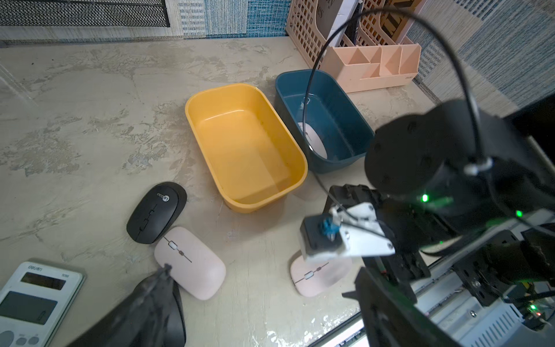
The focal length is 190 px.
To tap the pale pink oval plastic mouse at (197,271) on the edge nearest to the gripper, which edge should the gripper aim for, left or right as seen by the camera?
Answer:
right
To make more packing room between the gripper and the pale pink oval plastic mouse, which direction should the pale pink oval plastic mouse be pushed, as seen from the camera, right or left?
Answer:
left
